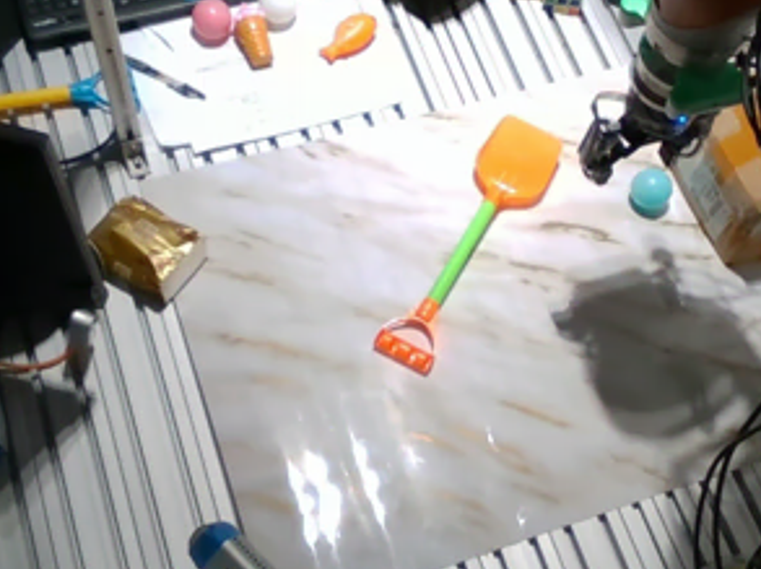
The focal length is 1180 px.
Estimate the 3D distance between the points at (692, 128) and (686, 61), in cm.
21.6
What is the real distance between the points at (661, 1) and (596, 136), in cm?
20.9
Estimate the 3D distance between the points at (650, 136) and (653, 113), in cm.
5.4
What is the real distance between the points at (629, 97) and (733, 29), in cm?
18.6
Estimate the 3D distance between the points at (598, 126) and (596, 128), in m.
0.005
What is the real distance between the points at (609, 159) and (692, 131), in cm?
10.7
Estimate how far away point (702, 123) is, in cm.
128.1
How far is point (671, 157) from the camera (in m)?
1.337
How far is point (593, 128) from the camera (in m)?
1.243
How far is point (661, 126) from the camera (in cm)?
120.6
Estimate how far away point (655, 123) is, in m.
1.205
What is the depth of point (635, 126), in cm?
123.4
